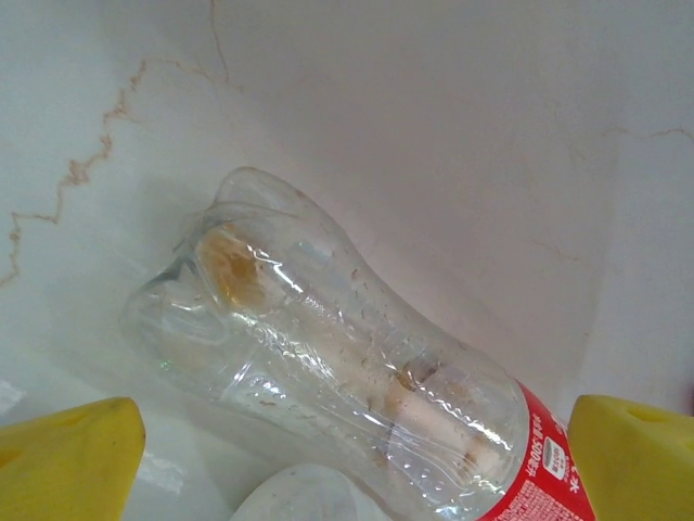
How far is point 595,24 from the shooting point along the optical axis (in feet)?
0.66

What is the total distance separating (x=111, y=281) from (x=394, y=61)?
12.8 centimetres

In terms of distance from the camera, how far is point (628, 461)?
74mm

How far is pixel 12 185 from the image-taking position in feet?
0.40

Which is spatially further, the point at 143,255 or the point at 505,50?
the point at 505,50

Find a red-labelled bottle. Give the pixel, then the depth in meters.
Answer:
[358, 380], 0.115 meters

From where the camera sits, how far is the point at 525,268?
0.660ft

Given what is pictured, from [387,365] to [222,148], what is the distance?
0.290 ft

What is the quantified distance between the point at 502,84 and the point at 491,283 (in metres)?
0.09

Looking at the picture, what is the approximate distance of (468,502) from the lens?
0.13 metres

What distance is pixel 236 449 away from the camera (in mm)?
155

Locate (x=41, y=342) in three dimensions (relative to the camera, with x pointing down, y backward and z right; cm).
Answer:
(2.5, -12.8, -9.3)

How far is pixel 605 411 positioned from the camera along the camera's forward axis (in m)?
0.08

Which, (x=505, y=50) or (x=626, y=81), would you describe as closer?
(x=505, y=50)

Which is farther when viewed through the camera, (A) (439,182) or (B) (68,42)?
(A) (439,182)

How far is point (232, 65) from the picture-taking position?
14.1 centimetres

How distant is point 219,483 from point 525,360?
14.7cm

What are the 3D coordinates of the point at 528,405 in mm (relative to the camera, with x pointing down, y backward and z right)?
(49, -142, 61)
